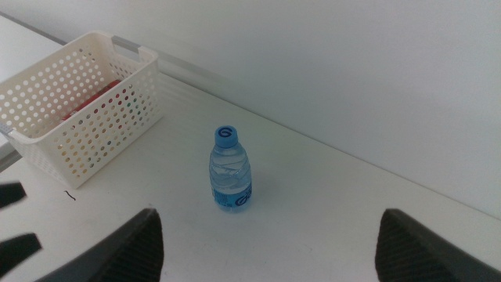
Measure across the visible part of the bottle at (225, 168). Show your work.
Physical span: about 6.1 cm
Edges: (209, 170), (249, 167)
Span in pixels = sqrt((249 - 209)^2 + (170 - 167)^2) = 40 px
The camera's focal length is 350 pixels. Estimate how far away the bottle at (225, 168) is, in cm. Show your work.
Depth = focal length * physical span / span in pixels = 350 * 6.1 / 40 = 53.4 cm
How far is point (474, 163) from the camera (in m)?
0.549
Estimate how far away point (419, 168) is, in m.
0.614
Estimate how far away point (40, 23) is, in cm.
106.0
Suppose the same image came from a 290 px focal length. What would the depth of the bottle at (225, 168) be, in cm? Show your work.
Depth = focal length * physical span / span in pixels = 290 * 6.1 / 40 = 44.2 cm
